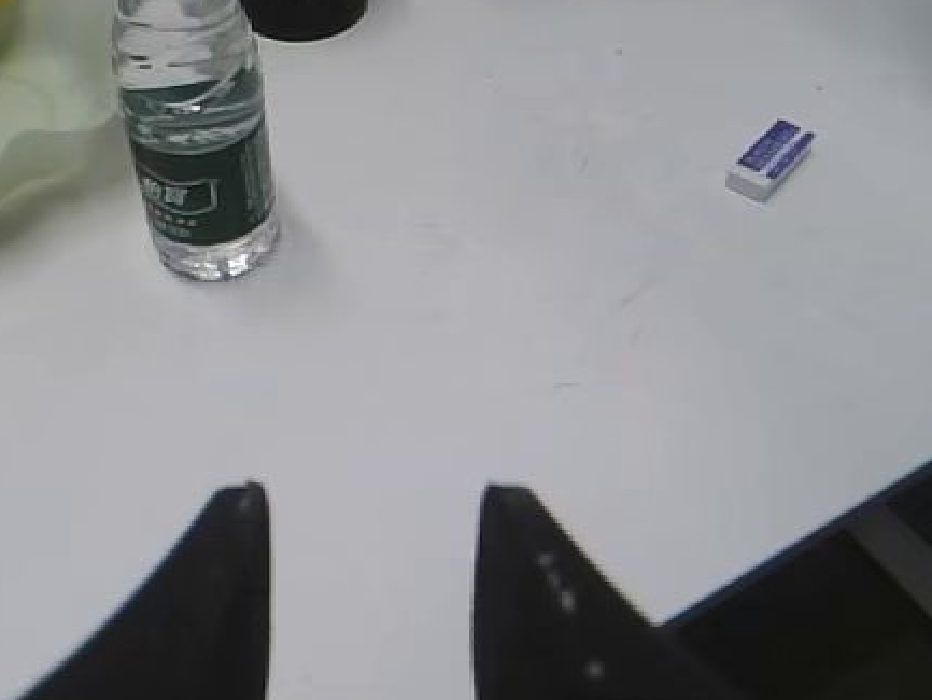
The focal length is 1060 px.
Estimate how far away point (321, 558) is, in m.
0.389
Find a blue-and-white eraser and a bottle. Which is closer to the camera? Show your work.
Blue-and-white eraser: at (765, 166), depth ≈ 50.5 cm
Bottle: at (186, 59), depth ≈ 40.0 cm
Depths: 40.0 < 50.5
Answer: bottle
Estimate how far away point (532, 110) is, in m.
0.556
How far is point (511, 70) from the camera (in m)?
0.580
